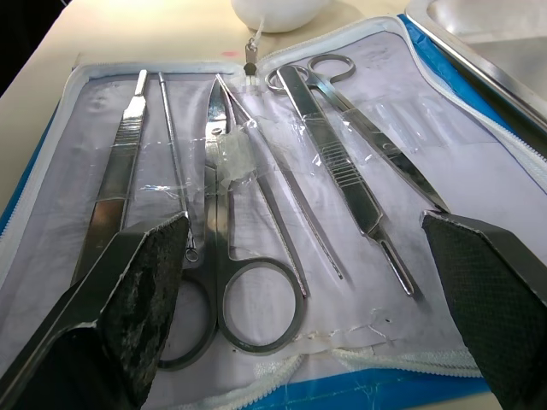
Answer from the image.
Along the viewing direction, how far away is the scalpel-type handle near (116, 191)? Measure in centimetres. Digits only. 11.2
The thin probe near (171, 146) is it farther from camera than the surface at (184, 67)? No.
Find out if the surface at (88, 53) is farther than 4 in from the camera Yes.
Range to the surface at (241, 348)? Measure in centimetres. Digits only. 8.2
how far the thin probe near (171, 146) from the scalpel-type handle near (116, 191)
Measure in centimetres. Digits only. 2.8
